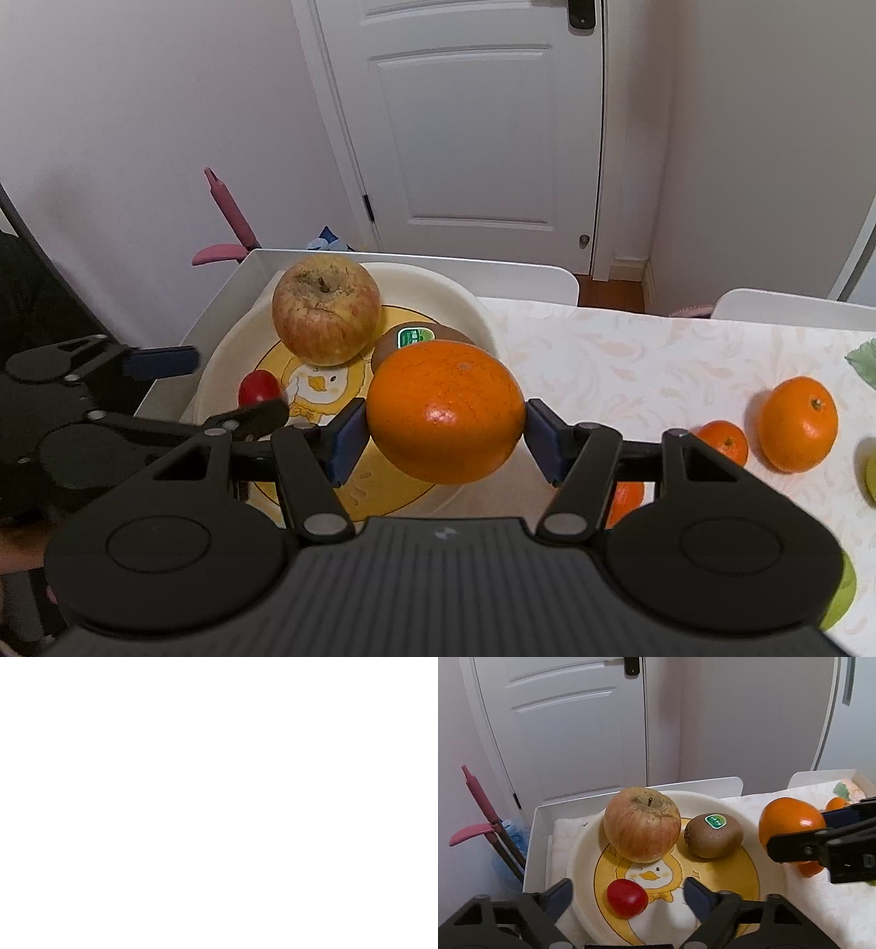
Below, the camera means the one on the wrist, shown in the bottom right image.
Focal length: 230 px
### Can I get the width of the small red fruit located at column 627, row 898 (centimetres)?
2.9 cm

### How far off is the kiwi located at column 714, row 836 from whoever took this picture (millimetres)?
200 mm

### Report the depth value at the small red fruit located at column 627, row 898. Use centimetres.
17.1 cm

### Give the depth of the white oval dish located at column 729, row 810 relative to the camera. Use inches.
9.4 in

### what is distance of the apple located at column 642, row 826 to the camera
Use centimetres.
18.0 cm

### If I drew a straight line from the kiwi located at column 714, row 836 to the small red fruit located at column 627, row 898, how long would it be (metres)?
0.097 m

